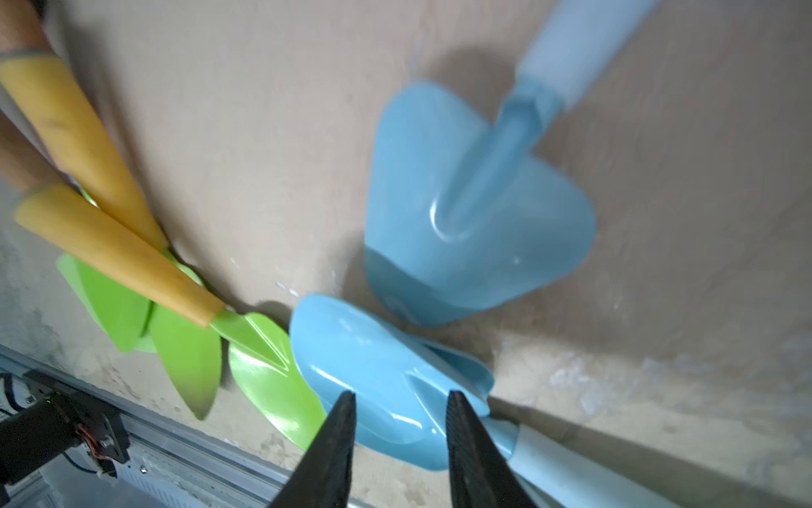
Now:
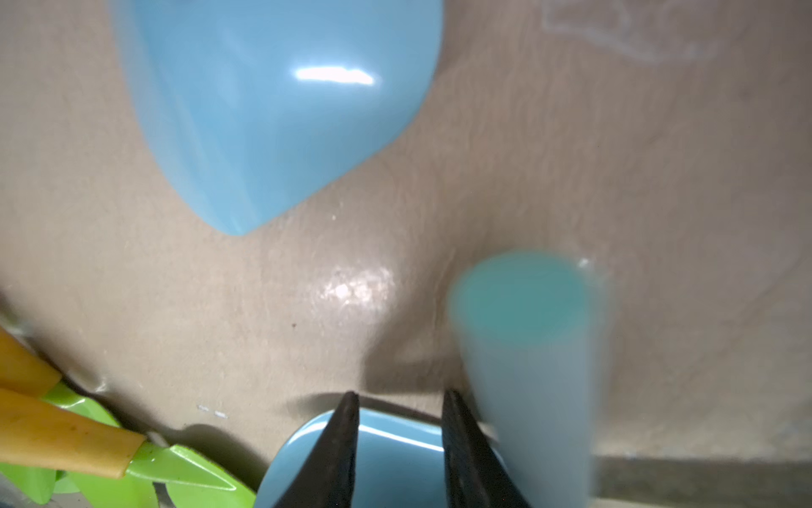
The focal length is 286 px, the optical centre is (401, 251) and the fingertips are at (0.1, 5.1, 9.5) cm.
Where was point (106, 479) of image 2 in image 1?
[193, 326]
